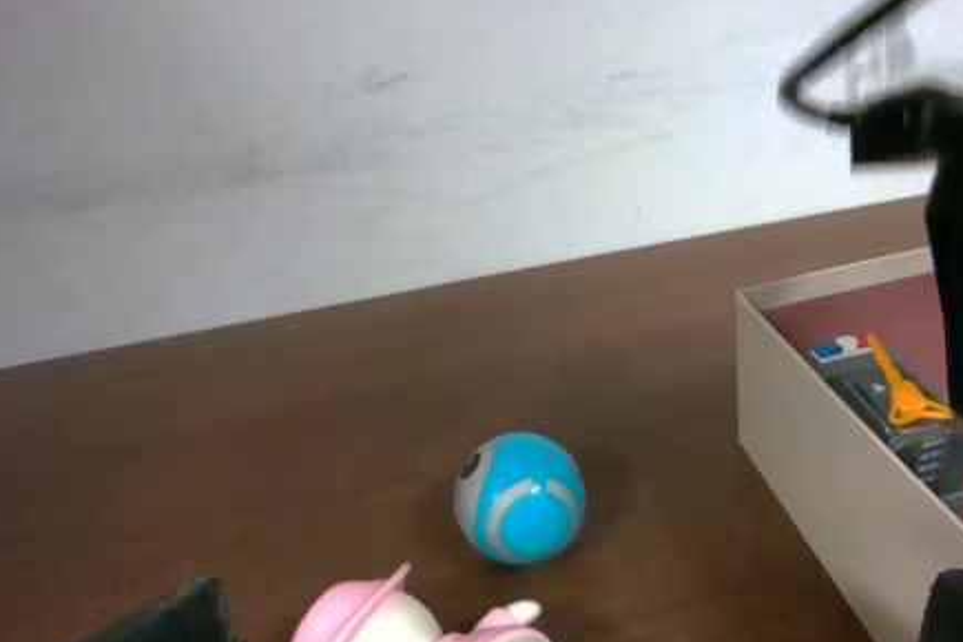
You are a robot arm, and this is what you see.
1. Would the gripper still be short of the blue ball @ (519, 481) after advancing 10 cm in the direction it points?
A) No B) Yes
B
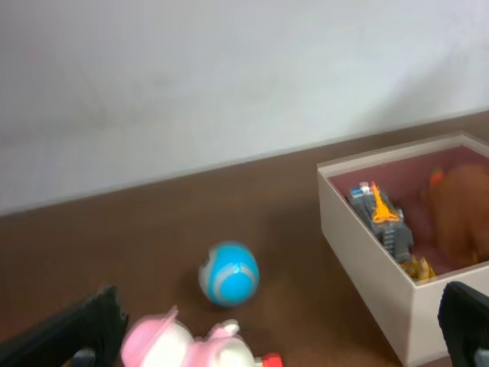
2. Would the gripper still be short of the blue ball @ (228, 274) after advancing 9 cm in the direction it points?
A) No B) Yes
B
